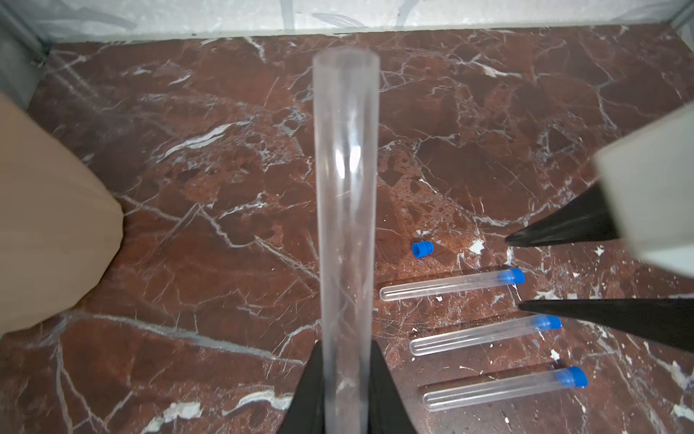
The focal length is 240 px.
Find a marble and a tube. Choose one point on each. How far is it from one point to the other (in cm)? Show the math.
Marble: pixel (179, 350), depth ≈ 23.2 cm
Tube: pixel (512, 276), depth ≈ 26.6 cm
Offset in the image plane ≈ 34.5 cm
Depth offset = 26.6 - 23.2 = 3.4 cm
Straight-line distance = √(offset in the image plane² + depth offset²) = √(34.5² + 3.4²) = 34.7 cm
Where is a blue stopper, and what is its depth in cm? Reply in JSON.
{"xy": [423, 247], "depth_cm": 27.2}
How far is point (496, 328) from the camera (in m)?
0.251
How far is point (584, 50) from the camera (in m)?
0.444
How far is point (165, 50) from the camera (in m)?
0.372
